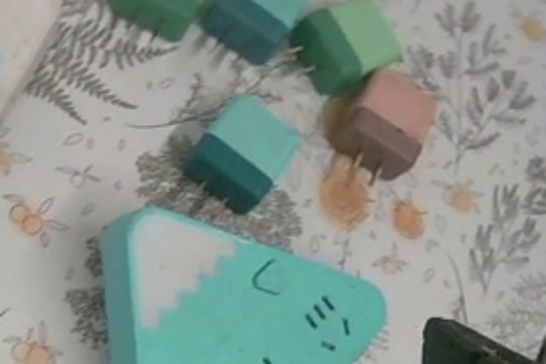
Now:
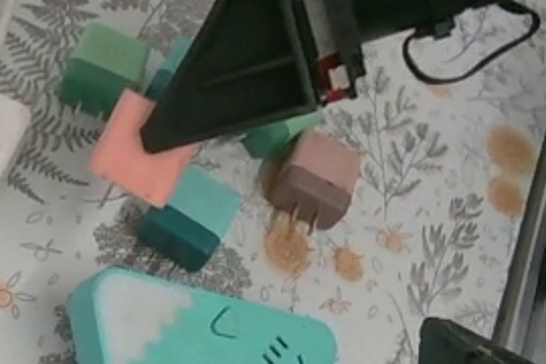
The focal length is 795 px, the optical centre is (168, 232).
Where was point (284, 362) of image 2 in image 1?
[327, 325]
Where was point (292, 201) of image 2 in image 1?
[356, 146]
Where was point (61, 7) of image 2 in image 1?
out of view
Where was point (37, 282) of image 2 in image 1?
[70, 210]
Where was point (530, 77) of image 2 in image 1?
out of view
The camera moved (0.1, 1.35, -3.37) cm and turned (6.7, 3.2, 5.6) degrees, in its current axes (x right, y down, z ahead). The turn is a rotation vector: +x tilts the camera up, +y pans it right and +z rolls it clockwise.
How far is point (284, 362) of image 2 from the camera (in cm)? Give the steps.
Same point in image 1: (327, 325)
Lens distortion: small
Without the rotation = (327, 325) rotated by (-6.7, -3.2, -5.6) degrees = (297, 405)
Shift in y = 405 - 362 = 43 px
Pixels from centre = 405 - 232 = 173 px
Depth = (focal length * move down - pixels from centre * move ahead) / shift = (795 * 1.35 - 173 * (-3.37)) / 43 = (1073.25 - (-583.01)) / 43 = 1656.26 / 43 = 38.5 cm
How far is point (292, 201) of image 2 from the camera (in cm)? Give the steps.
Same point in image 1: (356, 146)
Lens distortion: small
Without the rotation = (356, 146) rotated by (-6.7, -3.2, -5.6) degrees = (304, 224)
Shift in y = 224 - 201 = 23 px
Pixels from centre = 224 - 232 = -8 px
Depth = (focal length * move down - pixels from centre * move ahead) / shift = (795 * 1.35 - (-8) * (-3.37)) / 23 = (1073.25 - 26.96) / 23 = 1046.29 / 23 = 45.5 cm
